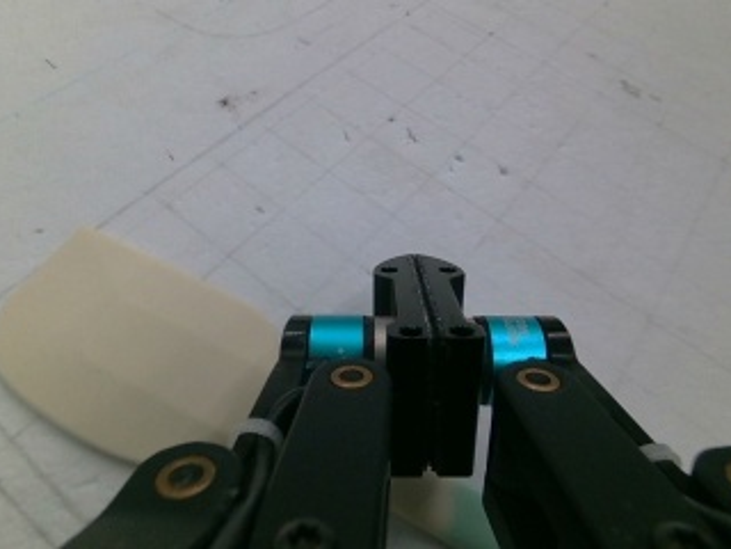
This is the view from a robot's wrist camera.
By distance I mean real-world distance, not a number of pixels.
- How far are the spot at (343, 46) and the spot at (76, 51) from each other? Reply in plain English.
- roughly 89 millimeters
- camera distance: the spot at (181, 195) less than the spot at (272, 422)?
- No
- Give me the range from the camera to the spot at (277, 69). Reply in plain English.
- That's 168 millimeters.
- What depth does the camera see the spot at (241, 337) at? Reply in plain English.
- 115 millimeters from the camera.
